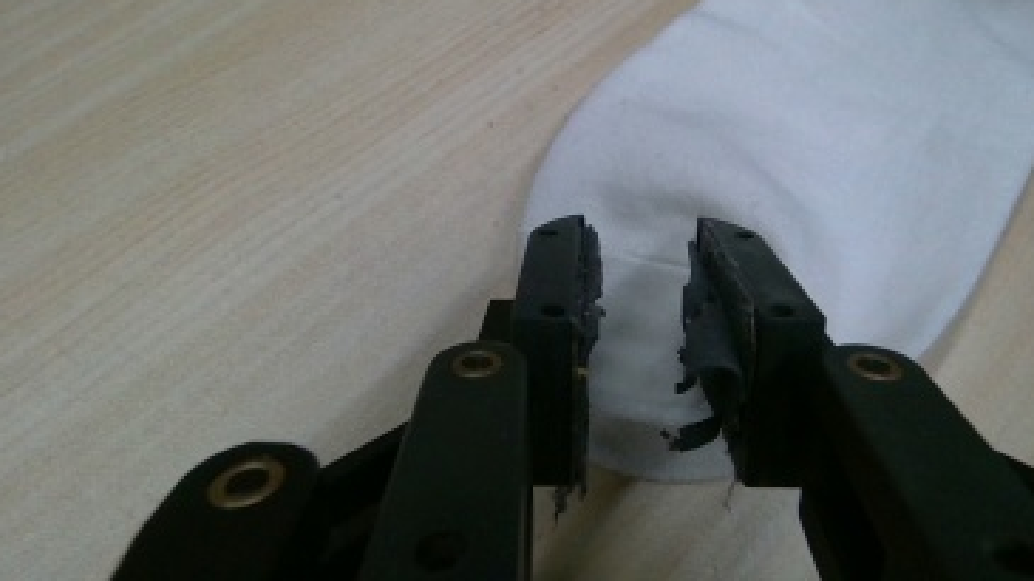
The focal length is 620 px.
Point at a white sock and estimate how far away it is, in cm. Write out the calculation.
Position in the image: (834, 111)
Opposite edges: (642, 51), (973, 285)
Span in the image = √((973 − 642)² + (285 − 51)²) = 405 px
Real span ≈ 8.5 cm
Depth = focal length × real span ÷ span in the image = 620 × 8.5 ÷ 405 = 13.0 cm
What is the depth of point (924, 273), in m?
0.114
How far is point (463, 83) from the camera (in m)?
0.135
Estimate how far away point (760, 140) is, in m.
0.124
